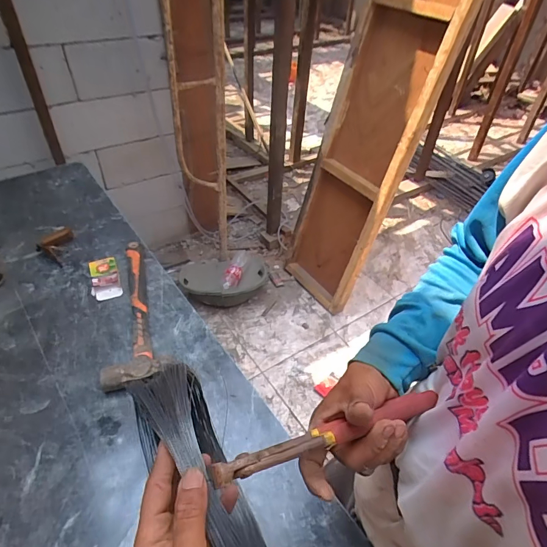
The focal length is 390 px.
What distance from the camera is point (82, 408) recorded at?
61.8cm

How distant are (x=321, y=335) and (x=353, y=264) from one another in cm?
35.6

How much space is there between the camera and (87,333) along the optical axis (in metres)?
0.721

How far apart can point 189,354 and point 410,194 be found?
2206 millimetres

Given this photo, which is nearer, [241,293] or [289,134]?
[241,293]

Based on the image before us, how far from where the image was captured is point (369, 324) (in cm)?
174.5

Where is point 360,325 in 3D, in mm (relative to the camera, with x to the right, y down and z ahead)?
(394, 237, 1738)

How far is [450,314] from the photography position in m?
0.417

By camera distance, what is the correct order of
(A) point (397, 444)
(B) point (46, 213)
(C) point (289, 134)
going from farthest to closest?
(C) point (289, 134) > (B) point (46, 213) > (A) point (397, 444)

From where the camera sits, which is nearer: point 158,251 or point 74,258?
point 74,258

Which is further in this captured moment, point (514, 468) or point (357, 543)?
point (357, 543)

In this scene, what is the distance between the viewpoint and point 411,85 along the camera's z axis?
132.7 centimetres

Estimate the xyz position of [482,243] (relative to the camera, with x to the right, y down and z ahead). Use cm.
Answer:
(22.0, -3.1, 40.4)

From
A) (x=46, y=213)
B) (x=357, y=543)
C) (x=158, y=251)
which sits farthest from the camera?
(x=158, y=251)

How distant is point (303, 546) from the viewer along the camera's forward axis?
0.500 meters

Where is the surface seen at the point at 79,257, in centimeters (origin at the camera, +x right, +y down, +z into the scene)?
(-43.5, -3.7, 86.6)

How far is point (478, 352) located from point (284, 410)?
1246mm

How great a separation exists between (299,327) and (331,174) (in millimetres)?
687

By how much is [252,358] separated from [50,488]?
1.094 m

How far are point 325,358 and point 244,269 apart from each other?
599 millimetres

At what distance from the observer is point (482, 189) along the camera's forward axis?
2.549 m

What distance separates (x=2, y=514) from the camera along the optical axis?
511 mm

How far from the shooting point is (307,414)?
1.447m
